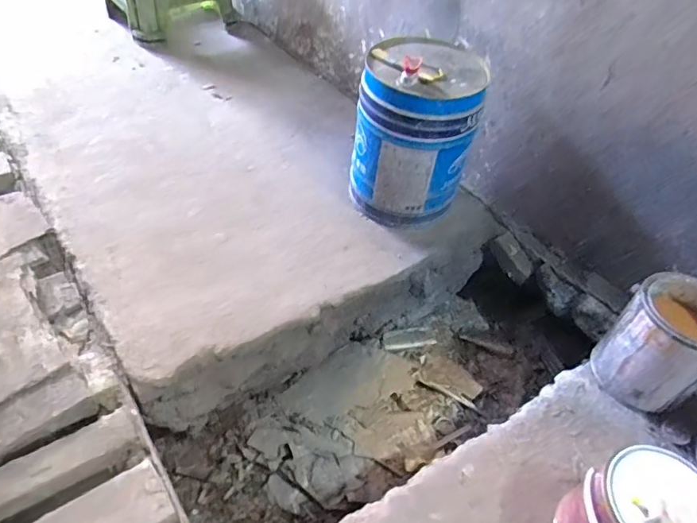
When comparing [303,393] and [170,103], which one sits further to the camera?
[170,103]

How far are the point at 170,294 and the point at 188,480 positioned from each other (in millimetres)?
374

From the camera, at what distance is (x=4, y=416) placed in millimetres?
810

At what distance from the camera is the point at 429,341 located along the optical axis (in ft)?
4.195

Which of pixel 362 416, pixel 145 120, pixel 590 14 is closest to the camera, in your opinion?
pixel 590 14

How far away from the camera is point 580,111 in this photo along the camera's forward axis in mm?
1075

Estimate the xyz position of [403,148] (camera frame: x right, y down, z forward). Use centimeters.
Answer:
(12.0, -24.7, 109.0)

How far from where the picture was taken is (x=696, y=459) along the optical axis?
86.5 cm

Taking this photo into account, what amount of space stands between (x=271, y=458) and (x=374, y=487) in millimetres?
217

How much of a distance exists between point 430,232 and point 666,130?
1.727 ft

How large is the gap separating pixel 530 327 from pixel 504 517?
596 mm

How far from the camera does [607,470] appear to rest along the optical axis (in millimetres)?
659

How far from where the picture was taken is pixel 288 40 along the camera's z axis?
1844 mm

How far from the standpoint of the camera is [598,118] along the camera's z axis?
1054 mm

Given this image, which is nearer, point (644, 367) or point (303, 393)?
point (644, 367)

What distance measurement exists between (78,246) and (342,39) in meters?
1.035

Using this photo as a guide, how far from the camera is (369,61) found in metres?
1.087

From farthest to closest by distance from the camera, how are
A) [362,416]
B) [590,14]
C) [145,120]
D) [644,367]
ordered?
1. [145,120]
2. [362,416]
3. [590,14]
4. [644,367]

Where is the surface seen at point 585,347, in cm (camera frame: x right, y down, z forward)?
(54.0, 19.7, 114.6)

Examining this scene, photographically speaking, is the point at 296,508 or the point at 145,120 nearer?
the point at 296,508

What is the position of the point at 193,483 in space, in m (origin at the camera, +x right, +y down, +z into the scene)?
(-0.307, 0.440, 0.983)

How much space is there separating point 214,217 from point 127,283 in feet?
0.889

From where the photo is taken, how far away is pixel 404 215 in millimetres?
1216
